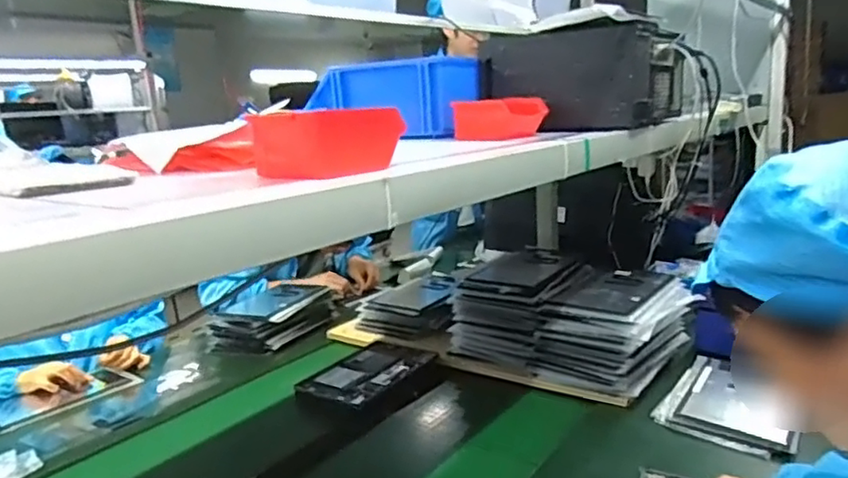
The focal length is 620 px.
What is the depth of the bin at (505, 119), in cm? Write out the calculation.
Edges: (453, 122), (548, 114)
Actual size ≈ 17.0 cm
Apparent size = √((548 - 453)² + (122 - 114)²) = 95 px
Distance = focal length · actual size / apparent size = 620 · 17.0 / 95 = 110.9 cm
